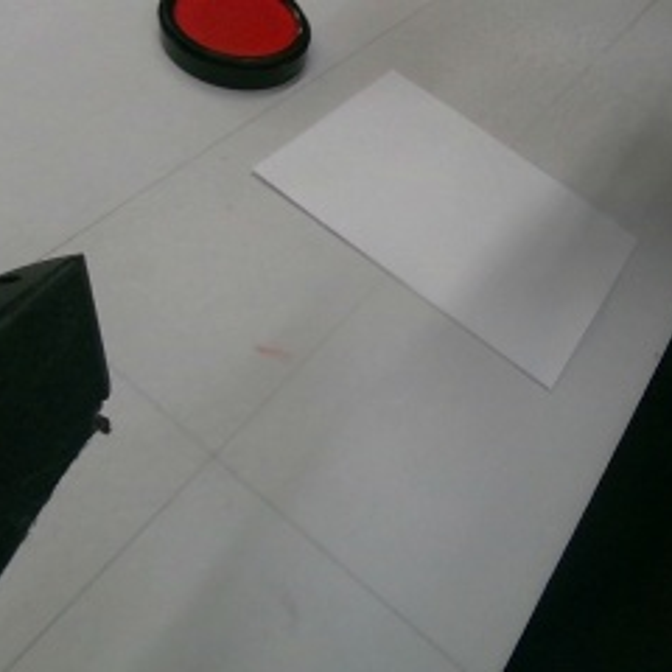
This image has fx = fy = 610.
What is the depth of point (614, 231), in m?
0.28
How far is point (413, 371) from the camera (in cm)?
22.0
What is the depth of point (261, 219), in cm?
23.8
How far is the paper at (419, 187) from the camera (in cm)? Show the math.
Actual span ≈ 14.6 cm
Edges: (325, 118), (593, 315)
Span in pixels = √((593 - 325)² + (315 - 118)²) = 333 px
Distance = focal length × actual span / span in pixels = 610 × 14.6 / 333 = 26.7 cm
